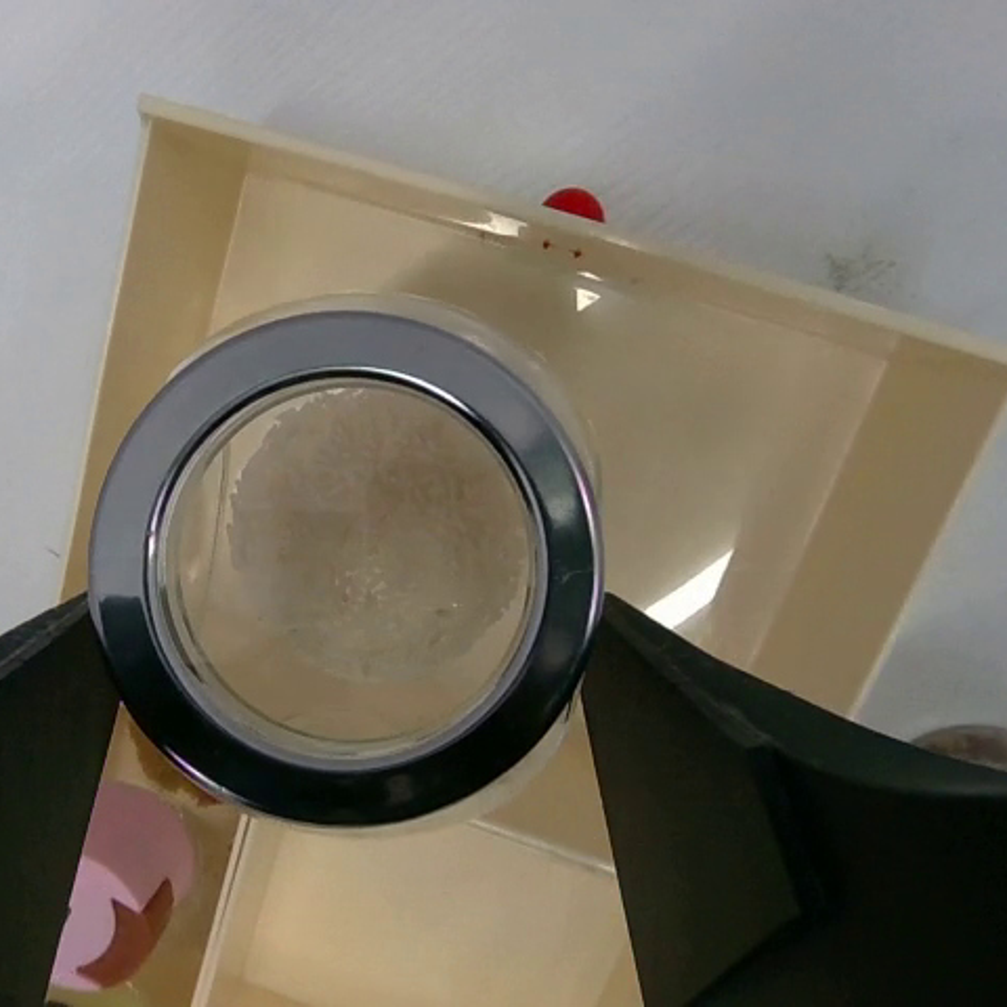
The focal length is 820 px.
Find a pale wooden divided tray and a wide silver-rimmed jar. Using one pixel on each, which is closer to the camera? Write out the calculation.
Pale wooden divided tray: pixel (791, 431), depth: about 26.3 cm
Wide silver-rimmed jar: pixel (347, 550), depth: about 13.1 cm
Comparison: 13.1 < 26.3
Closer to the camera: wide silver-rimmed jar
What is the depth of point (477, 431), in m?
0.11
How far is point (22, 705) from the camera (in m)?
0.11
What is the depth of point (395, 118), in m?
0.27
